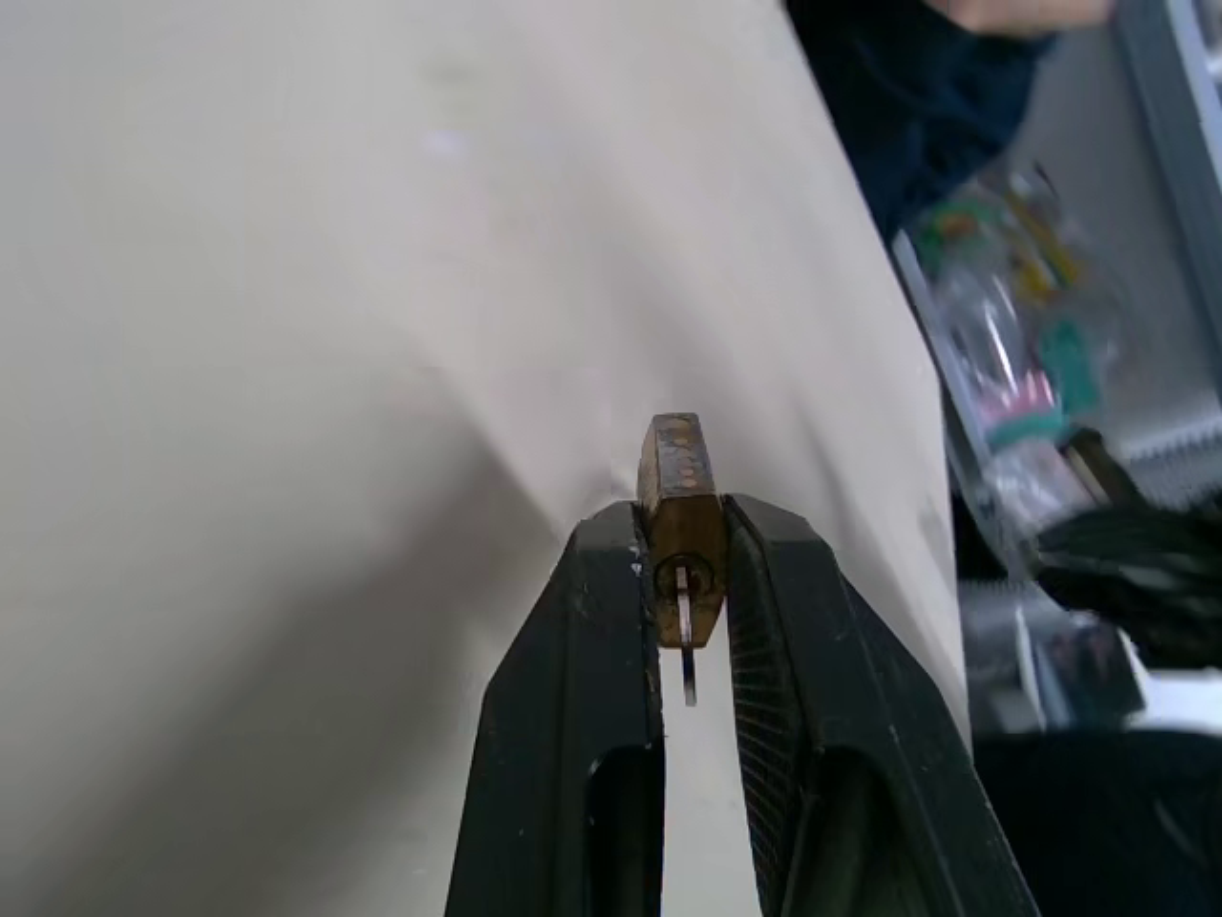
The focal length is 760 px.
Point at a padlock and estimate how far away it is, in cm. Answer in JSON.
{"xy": [682, 499], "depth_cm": 9.6}
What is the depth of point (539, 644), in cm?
6.9
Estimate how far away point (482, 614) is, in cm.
9.9
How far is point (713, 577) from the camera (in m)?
0.093
